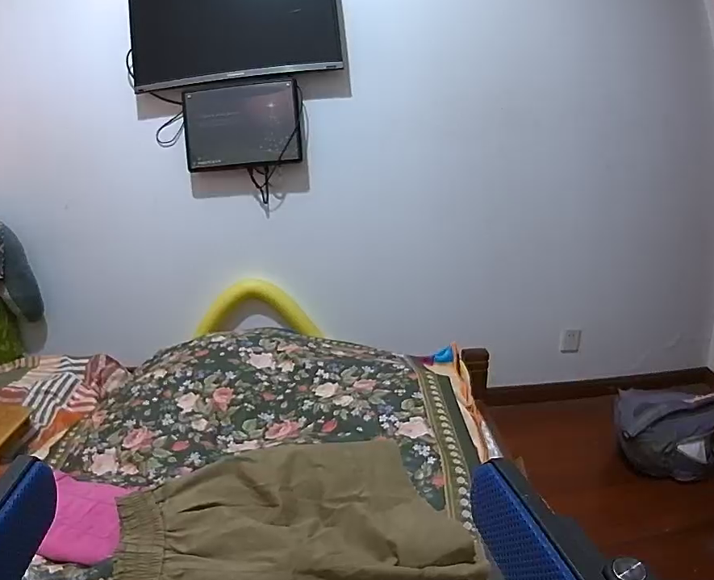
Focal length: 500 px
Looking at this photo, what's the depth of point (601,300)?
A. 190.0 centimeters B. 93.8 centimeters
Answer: A
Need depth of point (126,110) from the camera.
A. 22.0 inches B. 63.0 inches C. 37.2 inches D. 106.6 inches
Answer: B
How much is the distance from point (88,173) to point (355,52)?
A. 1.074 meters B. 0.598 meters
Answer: A
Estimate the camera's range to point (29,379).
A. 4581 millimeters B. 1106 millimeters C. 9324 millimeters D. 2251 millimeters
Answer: B
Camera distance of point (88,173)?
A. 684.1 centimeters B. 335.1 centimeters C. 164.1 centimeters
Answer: C
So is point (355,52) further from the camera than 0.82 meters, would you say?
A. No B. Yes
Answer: B
